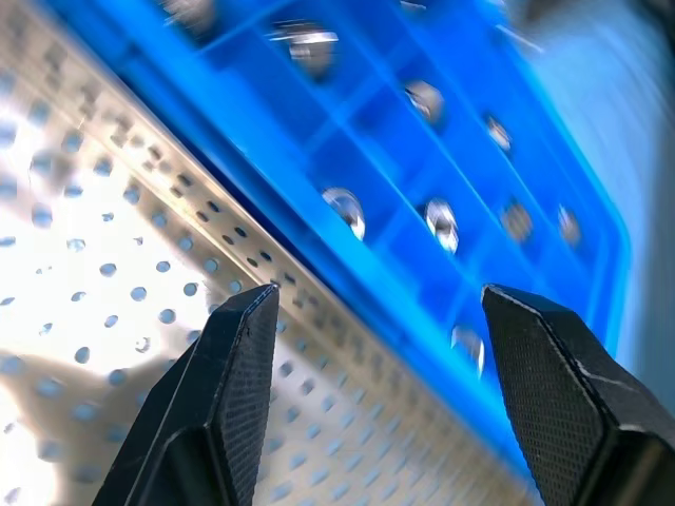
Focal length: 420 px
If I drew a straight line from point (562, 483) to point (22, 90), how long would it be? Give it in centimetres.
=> I'd say 19.0 cm.
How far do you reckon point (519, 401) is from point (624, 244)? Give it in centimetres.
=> Somewhere around 26.7 cm.
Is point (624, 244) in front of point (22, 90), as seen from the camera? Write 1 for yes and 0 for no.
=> 0
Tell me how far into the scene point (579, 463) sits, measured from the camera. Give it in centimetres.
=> Roughly 6.4 cm.
